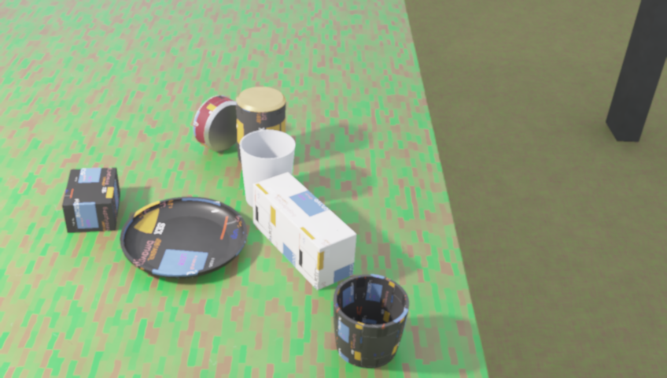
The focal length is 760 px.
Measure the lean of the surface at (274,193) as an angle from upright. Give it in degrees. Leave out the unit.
90
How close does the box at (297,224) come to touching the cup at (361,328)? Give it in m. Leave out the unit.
0.064
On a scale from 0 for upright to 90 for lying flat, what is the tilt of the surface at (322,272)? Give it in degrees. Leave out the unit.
0
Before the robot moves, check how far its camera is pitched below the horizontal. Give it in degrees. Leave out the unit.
35
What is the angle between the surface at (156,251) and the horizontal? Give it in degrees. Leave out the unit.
0
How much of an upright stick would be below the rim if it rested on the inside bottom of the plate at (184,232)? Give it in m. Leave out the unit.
0.017
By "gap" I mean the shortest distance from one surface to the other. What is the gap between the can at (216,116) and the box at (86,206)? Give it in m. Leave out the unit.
0.148
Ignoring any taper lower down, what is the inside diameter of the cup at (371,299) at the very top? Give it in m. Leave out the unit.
0.078
